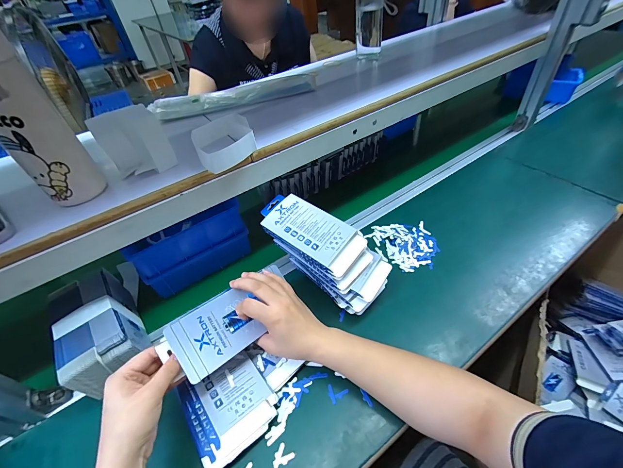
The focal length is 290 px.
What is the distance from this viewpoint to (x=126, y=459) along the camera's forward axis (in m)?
0.280

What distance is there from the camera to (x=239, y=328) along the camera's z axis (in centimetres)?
39.2

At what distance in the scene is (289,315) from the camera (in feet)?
1.246

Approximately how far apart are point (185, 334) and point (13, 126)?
0.279 metres

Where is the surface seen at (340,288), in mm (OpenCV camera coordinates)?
(43, 81, 431)

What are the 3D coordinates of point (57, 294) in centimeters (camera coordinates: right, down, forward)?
(-39.2, 9.3, 44.5)

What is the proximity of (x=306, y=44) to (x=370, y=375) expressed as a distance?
3.539 feet

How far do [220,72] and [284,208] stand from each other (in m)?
0.694

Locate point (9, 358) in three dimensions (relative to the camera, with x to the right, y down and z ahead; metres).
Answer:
(-0.567, 0.234, 0.540)

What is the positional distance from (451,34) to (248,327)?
1.096 m

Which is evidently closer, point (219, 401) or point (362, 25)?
point (219, 401)

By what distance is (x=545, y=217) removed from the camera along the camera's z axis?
0.580 meters

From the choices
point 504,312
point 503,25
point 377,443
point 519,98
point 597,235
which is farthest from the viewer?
point 503,25

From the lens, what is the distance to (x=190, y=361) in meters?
0.351

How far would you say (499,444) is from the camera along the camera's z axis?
30.0cm

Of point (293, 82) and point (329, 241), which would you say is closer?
point (329, 241)

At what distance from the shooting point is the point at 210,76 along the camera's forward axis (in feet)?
3.010

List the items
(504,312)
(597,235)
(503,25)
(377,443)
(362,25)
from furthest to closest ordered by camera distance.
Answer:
(503,25) → (362,25) → (597,235) → (504,312) → (377,443)

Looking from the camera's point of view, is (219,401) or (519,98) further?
(519,98)

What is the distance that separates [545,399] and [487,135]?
72.9cm

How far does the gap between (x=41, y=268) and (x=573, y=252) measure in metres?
0.802

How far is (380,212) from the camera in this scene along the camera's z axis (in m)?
0.651

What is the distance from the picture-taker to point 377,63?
0.680 meters
